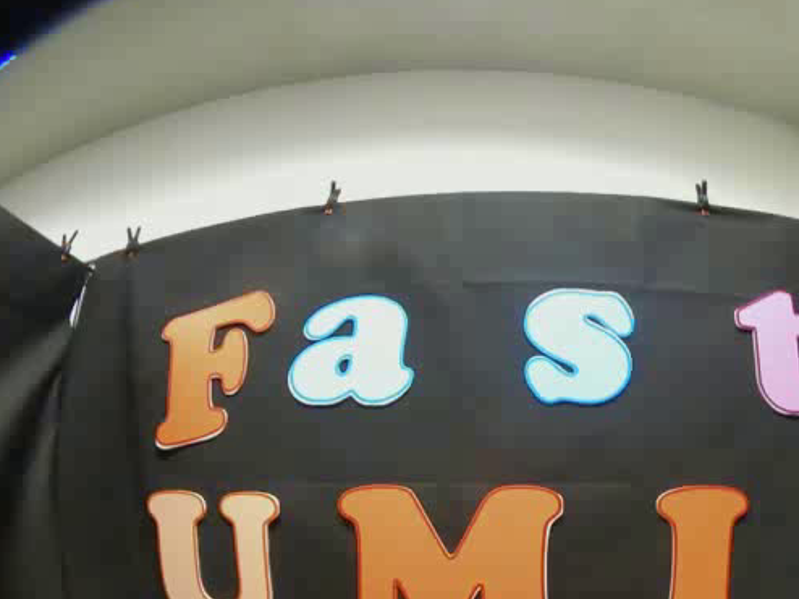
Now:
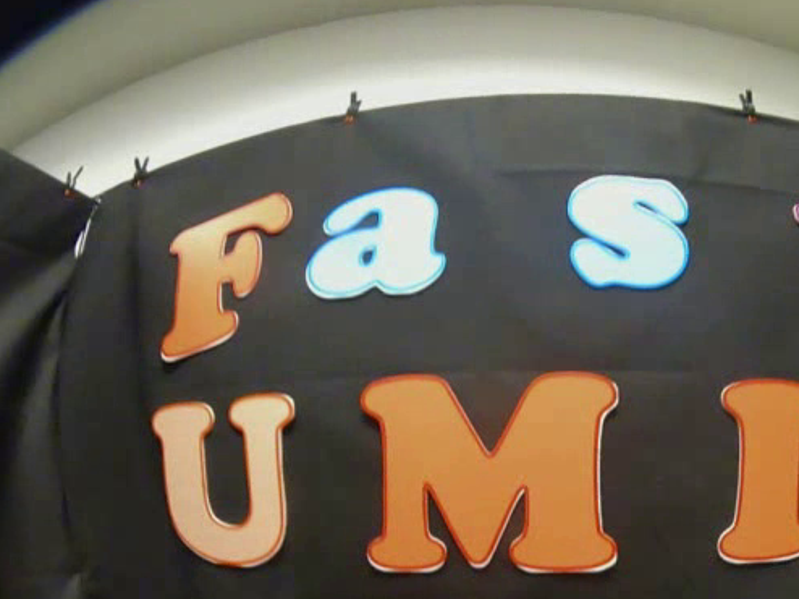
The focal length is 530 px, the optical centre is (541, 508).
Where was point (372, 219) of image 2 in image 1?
[348, 326]
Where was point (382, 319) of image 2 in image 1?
[356, 427]
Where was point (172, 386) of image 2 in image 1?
[166, 472]
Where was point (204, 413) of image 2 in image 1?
[197, 502]
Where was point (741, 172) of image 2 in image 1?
[687, 276]
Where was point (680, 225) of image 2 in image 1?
[625, 339]
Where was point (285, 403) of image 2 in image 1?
[270, 502]
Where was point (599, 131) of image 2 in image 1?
[557, 238]
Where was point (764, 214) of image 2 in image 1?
[706, 320]
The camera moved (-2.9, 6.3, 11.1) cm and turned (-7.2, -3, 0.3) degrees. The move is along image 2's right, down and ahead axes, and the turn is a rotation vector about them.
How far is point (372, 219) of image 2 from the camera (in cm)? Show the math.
Match in image 1: (348, 326)
Lens distortion: too large to triangulate
Depth: about 71.5 cm
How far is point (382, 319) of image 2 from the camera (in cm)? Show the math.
Match in image 1: (356, 427)
Lens distortion: too large to triangulate
Depth: about 71.4 cm
